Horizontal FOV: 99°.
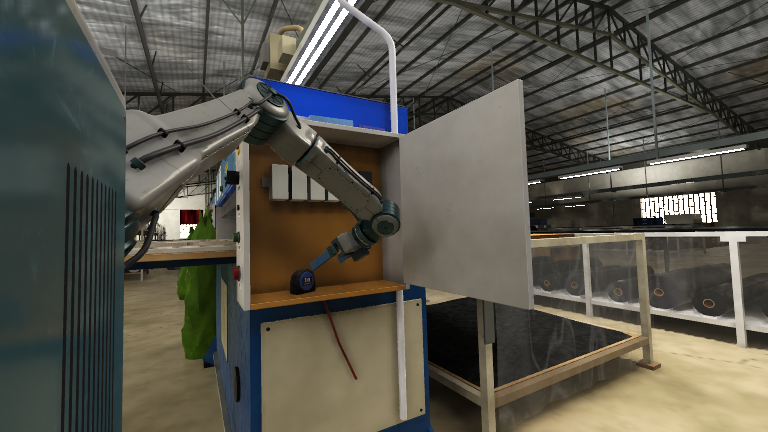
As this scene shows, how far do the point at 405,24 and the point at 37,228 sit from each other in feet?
28.411

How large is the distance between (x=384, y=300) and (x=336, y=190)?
0.598 meters

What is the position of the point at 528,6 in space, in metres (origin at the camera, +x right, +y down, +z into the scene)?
(3.404, -4.936, 7.718)

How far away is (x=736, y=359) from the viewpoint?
2291 millimetres

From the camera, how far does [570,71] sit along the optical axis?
11.170 meters

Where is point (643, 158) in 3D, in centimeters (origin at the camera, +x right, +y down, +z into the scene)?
(482.4, -106.9, 608.9)

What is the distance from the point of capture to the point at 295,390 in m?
1.003

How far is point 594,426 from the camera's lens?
1.570m

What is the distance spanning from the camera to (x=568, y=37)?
31.340 ft

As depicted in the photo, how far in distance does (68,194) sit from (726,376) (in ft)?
10.258

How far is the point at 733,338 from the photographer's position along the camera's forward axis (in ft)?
8.884

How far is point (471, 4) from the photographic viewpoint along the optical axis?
224.17 inches

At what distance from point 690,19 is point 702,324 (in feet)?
31.309

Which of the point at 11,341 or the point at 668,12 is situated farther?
the point at 668,12

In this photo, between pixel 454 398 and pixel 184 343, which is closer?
pixel 454 398

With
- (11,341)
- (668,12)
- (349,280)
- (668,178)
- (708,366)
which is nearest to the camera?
(11,341)

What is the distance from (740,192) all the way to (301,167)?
840.17 inches

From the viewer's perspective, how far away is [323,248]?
1.057 m

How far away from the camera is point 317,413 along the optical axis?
1033 millimetres

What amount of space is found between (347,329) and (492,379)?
0.790m

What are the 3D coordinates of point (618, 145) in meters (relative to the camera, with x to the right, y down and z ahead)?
(12.289, -3.695, 17.168)

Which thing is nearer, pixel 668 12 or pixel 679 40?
pixel 668 12

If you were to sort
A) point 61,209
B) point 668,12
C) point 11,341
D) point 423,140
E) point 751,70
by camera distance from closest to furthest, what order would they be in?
1. point 11,341
2. point 61,209
3. point 423,140
4. point 668,12
5. point 751,70
